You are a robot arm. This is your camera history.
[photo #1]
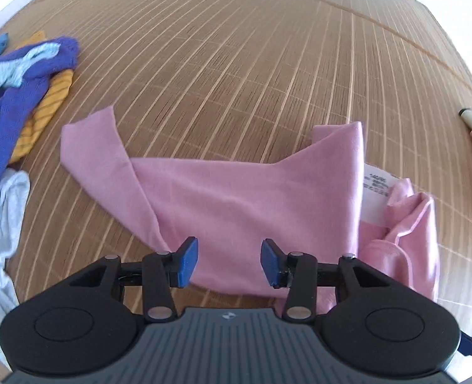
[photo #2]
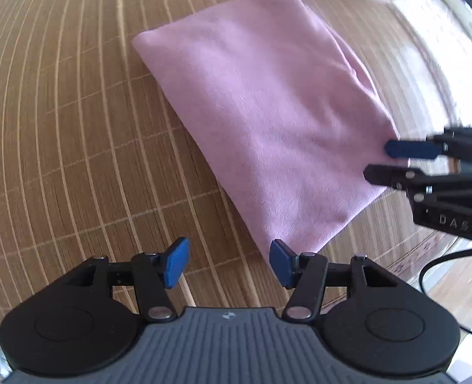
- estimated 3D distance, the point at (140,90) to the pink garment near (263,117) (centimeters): 11.3
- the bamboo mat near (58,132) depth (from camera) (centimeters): 17.3
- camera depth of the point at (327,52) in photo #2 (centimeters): 20.2
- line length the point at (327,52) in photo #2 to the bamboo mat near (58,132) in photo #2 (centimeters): 28.1
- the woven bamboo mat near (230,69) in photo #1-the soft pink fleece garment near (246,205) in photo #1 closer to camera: soft pink fleece garment
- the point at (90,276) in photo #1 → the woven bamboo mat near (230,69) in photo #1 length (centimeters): 28.2
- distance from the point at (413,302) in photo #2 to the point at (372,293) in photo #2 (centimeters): 1.6
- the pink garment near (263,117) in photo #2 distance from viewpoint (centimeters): 19.0
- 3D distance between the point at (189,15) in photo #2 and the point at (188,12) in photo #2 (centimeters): 0.4
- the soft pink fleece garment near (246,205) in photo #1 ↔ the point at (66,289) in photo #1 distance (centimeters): 17.0
